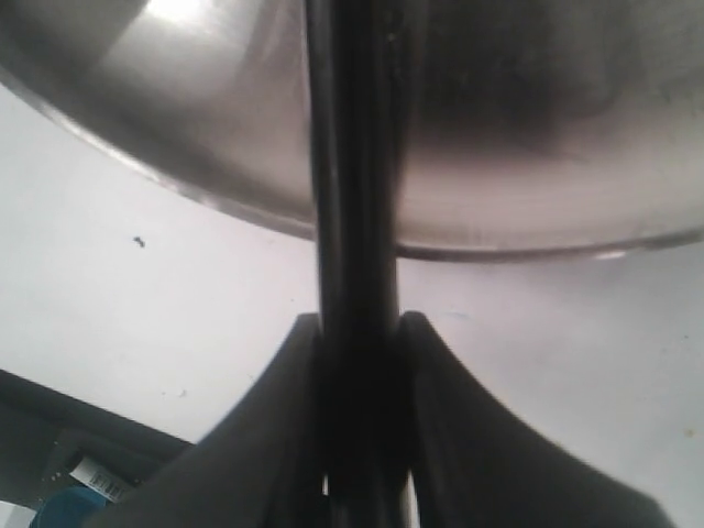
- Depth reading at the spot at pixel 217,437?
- The camera is 7.4 centimeters from the spot at pixel 217,437.
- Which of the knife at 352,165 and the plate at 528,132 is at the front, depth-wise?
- The knife is closer.
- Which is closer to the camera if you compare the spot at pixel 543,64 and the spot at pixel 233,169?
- I'd say the spot at pixel 543,64.
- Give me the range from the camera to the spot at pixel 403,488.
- It's 10.2 centimeters away.
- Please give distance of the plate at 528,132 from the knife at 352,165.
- Best guess: 4.7 centimeters.
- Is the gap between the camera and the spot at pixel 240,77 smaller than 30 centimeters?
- Yep.
